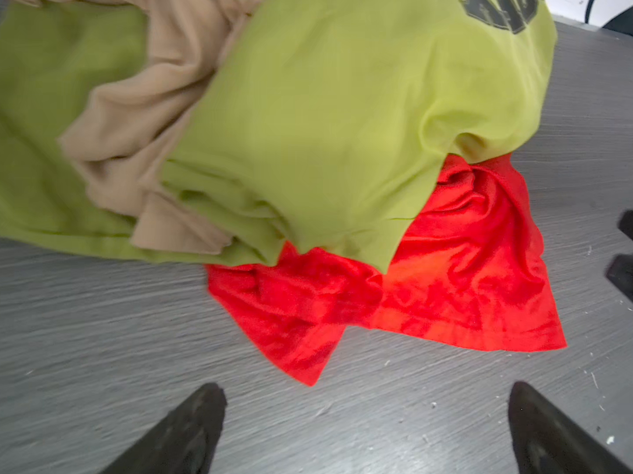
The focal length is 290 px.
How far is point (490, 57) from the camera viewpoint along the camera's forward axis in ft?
0.545

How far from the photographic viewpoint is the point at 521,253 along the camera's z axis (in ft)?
0.806

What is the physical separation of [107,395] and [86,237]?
8.6cm

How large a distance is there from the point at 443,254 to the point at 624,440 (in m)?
0.298

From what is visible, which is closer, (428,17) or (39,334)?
(428,17)

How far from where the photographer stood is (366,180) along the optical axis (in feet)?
0.513

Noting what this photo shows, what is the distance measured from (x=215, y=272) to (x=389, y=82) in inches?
5.96

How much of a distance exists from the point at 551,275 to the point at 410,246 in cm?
19.4

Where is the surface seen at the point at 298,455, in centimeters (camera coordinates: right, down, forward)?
(-1.1, 14.0, 20.6)

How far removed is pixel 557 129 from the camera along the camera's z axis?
33.4 cm

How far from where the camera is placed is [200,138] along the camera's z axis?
0.472 ft

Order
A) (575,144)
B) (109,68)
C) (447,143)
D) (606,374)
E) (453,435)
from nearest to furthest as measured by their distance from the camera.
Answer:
(447,143) < (109,68) < (453,435) < (606,374) < (575,144)

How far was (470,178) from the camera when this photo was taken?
20.6 cm

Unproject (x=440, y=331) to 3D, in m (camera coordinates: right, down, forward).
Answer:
(0.109, 0.077, 0.242)

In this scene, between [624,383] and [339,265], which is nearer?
[339,265]

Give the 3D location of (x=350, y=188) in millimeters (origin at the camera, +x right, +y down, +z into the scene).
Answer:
(19, -24, 154)

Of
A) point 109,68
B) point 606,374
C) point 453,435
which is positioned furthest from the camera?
point 606,374

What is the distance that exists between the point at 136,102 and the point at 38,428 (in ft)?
0.565

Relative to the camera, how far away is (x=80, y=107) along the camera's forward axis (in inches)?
7.86

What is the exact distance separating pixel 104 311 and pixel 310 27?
0.193 meters

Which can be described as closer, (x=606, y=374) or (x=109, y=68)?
(x=109, y=68)

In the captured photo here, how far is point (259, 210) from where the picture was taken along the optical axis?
150 millimetres

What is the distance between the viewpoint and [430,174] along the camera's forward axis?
177 mm
